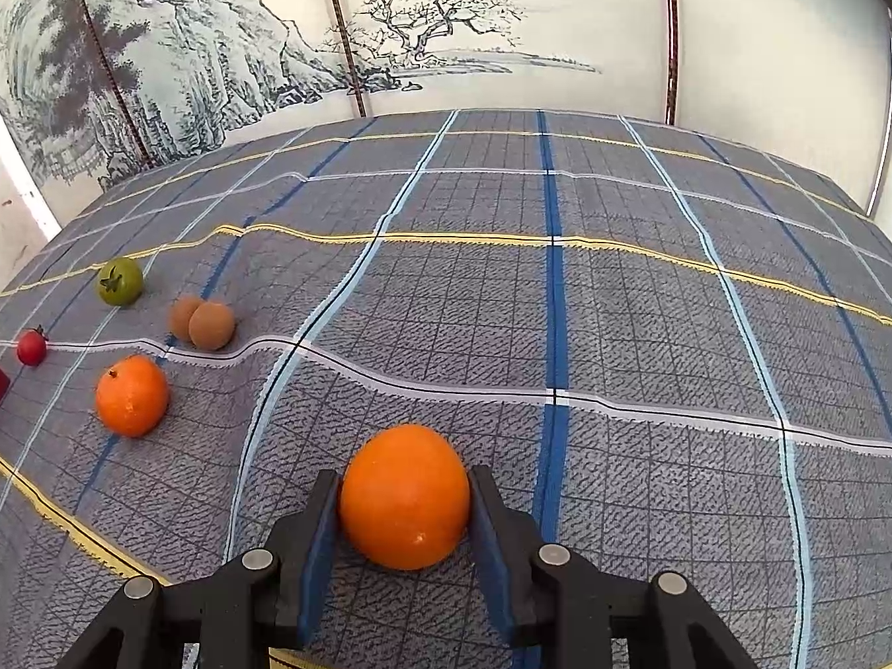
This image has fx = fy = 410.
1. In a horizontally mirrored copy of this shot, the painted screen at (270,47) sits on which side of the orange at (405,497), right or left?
Right
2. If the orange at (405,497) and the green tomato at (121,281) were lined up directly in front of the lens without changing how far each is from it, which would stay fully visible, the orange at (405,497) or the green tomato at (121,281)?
The orange
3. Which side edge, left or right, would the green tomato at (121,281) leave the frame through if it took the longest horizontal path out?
Right
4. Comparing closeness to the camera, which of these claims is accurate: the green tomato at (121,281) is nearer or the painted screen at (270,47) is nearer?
The green tomato is nearer
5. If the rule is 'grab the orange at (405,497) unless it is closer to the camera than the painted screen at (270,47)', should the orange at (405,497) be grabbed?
No
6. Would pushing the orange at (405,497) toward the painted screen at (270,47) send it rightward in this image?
No
